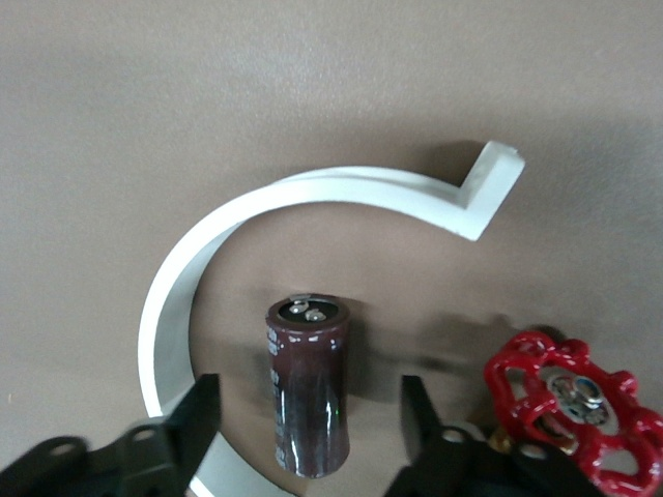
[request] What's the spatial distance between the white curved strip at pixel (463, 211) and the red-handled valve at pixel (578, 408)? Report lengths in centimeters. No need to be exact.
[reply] 7 cm.
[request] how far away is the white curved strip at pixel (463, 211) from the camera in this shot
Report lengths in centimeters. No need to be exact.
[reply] 11 cm.
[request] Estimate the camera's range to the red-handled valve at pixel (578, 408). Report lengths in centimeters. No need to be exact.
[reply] 11 cm.
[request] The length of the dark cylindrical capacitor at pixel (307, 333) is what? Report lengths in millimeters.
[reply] 66 mm.
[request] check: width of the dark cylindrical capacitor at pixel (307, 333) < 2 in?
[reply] Yes.
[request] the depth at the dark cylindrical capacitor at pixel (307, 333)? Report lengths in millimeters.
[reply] 133 mm.
